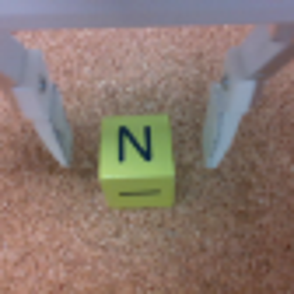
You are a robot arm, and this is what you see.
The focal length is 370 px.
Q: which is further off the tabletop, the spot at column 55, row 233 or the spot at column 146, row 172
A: The spot at column 146, row 172
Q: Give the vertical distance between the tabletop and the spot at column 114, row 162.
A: Around 3.7 cm
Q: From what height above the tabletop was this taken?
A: Around 18.0 cm
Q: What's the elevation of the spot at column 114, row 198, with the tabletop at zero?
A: Around 1.5 cm
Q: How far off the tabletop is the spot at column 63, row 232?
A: Around 0.0 cm
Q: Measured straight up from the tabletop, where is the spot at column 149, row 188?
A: Around 2.4 cm
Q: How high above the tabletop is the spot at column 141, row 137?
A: Around 3.7 cm
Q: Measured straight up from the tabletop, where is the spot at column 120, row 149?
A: Around 3.7 cm
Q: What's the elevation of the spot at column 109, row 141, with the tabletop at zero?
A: Around 3.7 cm
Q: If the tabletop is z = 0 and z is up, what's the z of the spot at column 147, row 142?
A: Around 3.7 cm
